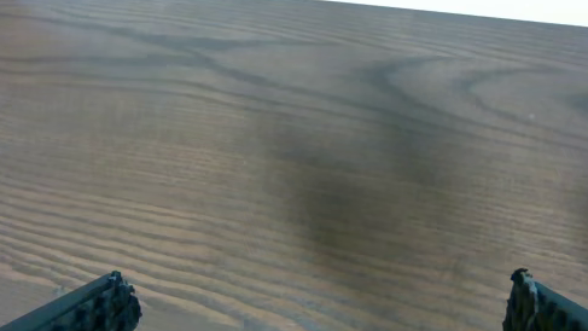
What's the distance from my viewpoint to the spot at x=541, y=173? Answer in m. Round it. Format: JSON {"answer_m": 0.32}
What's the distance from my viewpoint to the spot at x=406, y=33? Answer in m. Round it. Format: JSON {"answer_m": 0.41}
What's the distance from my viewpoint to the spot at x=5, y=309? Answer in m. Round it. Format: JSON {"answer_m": 0.33}
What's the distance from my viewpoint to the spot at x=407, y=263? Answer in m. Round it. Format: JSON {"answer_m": 0.30}
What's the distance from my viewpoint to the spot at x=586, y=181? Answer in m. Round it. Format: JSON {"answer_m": 0.31}
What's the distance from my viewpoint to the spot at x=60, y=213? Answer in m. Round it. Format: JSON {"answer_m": 0.36}
